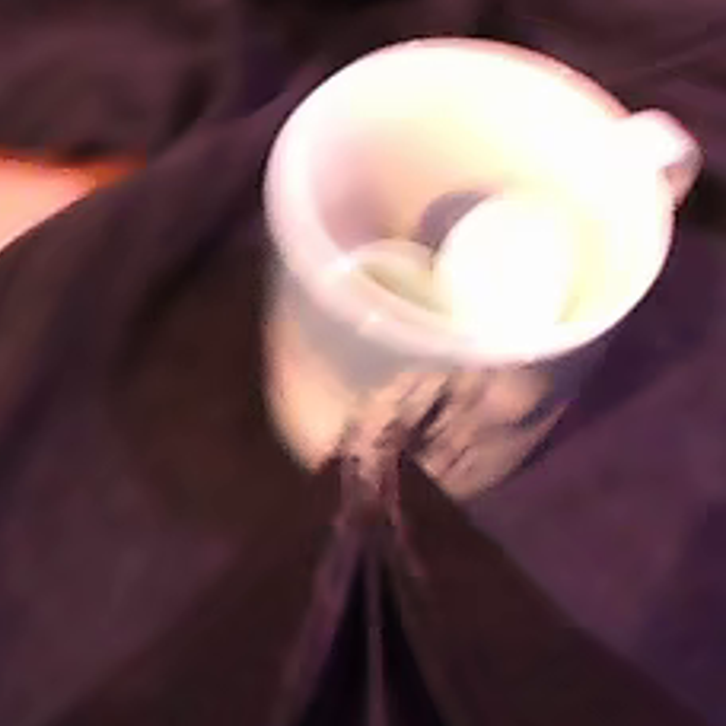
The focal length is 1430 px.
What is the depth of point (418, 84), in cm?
32.5
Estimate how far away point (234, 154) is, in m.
0.376
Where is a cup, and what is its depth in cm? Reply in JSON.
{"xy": [421, 128], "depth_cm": 32.6}
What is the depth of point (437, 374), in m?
0.289
